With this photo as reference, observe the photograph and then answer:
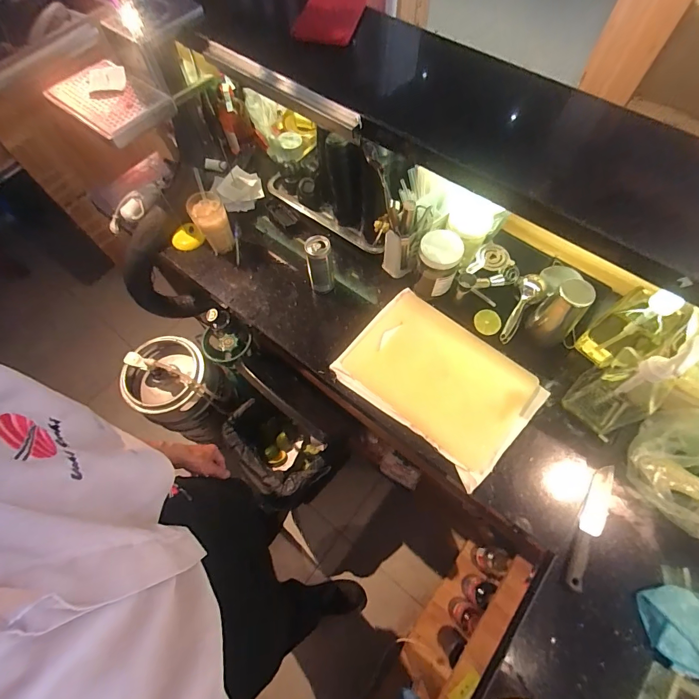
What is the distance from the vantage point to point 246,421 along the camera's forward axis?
50.23 inches

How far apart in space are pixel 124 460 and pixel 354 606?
1203mm

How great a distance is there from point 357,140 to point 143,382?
34.26 inches

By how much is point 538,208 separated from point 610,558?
1.986ft

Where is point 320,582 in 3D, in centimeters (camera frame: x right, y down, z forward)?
(-9.8, 78.8, 126.6)

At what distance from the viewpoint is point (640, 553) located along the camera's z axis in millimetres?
664

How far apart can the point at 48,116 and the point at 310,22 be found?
0.966 meters

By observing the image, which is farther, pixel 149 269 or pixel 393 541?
pixel 393 541

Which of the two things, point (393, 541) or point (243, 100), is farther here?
point (393, 541)

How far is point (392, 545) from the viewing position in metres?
1.312

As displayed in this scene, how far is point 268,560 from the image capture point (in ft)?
3.350

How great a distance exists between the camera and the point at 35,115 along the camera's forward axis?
115.9cm

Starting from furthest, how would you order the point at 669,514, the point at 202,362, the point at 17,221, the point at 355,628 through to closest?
1. the point at 17,221
2. the point at 355,628
3. the point at 202,362
4. the point at 669,514

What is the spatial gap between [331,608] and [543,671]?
2.639ft

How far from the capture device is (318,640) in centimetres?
125.5

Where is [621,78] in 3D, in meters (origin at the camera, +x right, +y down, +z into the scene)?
(1.156, -1.154, 1.593)

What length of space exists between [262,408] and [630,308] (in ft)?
3.402

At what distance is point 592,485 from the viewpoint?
28.43 inches

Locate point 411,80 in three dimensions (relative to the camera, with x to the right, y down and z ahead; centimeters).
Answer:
(34.6, -151.7, 210.6)

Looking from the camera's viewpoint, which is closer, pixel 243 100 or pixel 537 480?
pixel 537 480

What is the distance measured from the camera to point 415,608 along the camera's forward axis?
1.231 m

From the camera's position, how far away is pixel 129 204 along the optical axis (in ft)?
3.110

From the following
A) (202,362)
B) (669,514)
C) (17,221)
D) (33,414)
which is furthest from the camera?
(17,221)
